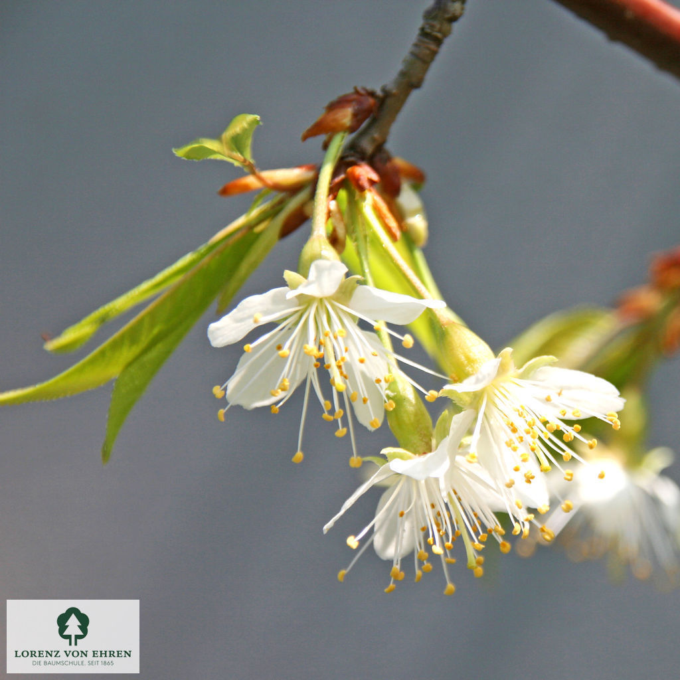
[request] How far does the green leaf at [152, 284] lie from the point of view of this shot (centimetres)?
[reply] 11.7 cm
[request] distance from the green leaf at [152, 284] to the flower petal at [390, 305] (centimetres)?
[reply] 2.8 cm
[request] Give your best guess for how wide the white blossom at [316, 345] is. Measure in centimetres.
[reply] 2.4 cm
